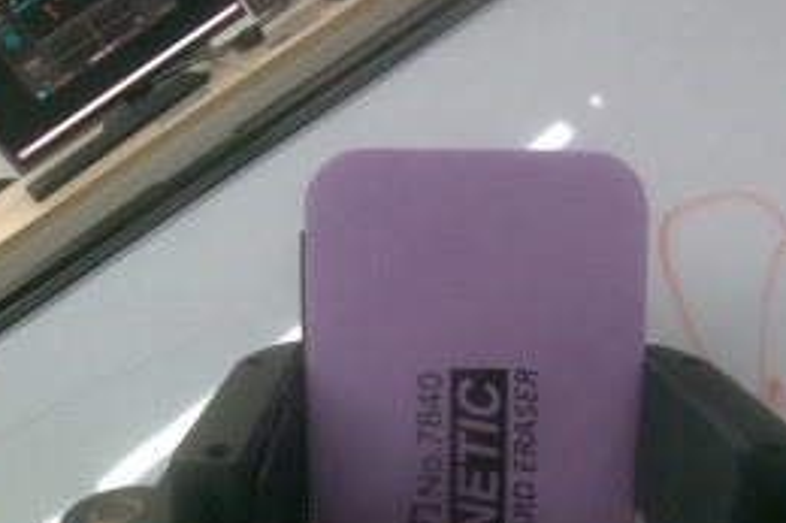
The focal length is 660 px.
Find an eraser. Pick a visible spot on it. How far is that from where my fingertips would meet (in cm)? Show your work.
Where the fingertips would meet: at (461, 394), depth ~ 11.4 cm
Eraser: at (473, 267), depth ~ 8.9 cm
Forward = object depth - fingertip depth = 8.9 - 11.4 = -2.5 cm
Right of the fingertips ~ 0.0 cm
Down from the fingertips ~ -1.9 cm
Distance = sqrt(forward**2 + right**2 + down**2) = sqrt((-2.5)**2 + 0.0**2 + (-1.9)**2) = 3.1 cm
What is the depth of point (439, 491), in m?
0.09
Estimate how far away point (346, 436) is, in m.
0.09
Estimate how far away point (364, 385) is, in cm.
9.1
